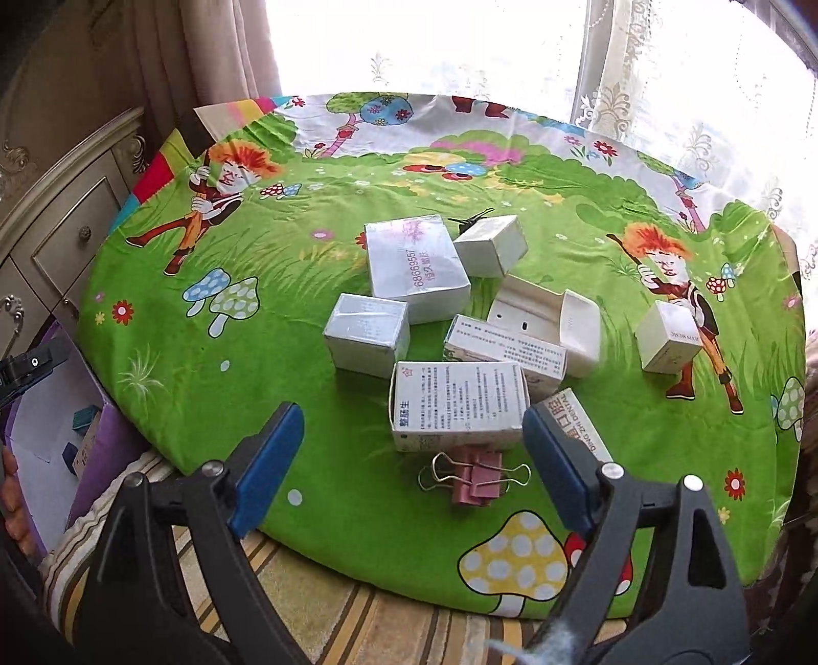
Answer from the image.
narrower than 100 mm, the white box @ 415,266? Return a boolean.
true

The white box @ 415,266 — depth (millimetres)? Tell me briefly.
About 216 mm from the camera.

